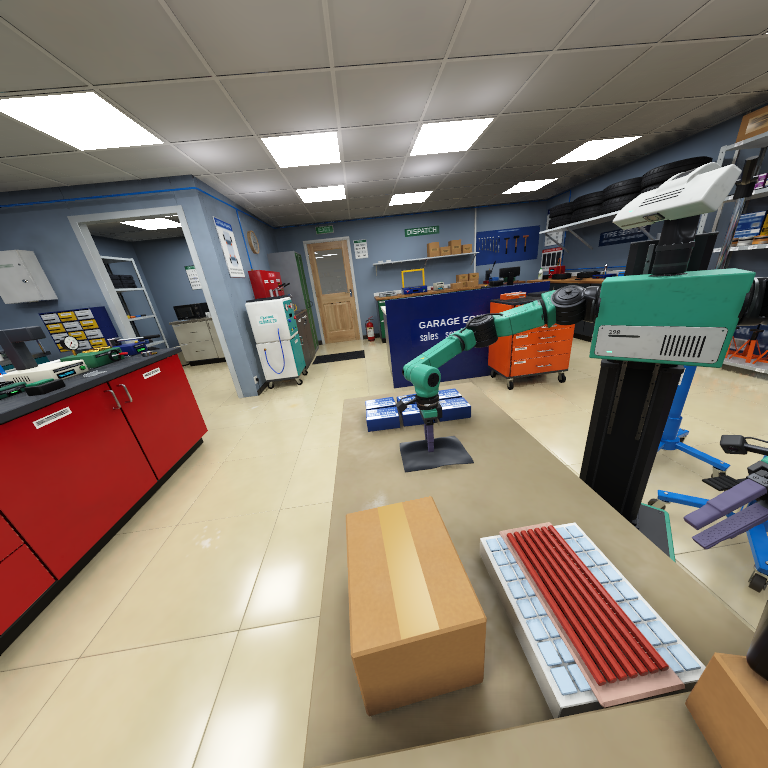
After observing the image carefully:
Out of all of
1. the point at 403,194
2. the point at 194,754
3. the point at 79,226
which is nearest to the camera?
the point at 194,754

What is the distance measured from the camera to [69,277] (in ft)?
9.182

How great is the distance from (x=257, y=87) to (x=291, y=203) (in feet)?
8.035

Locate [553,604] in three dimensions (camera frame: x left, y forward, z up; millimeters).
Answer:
(-244, 387, -317)

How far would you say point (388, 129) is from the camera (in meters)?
2.206

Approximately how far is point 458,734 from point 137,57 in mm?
2585

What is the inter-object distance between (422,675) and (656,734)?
241 millimetres

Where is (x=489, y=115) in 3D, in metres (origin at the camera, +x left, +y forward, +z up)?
(-0.846, 2.162, 2.152)

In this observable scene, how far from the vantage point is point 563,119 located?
2367 millimetres

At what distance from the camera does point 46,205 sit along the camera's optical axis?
2.574 meters

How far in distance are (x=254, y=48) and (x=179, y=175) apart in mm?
1852

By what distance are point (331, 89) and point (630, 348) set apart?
221.6 cm

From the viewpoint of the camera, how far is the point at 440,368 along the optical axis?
3145mm

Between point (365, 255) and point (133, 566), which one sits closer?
point (133, 566)

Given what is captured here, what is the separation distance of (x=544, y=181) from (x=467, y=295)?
2.967 m

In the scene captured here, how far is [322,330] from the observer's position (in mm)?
5869

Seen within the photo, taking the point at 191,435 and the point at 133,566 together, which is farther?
the point at 191,435

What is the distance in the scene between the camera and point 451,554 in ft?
1.274

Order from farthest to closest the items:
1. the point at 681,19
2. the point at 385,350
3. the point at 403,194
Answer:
1. the point at 385,350
2. the point at 403,194
3. the point at 681,19

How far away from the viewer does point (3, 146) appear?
1.863m

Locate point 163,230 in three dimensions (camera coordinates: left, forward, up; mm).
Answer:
(3660, 4476, 2548)

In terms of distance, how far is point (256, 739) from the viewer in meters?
0.795

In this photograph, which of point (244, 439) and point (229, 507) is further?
point (244, 439)
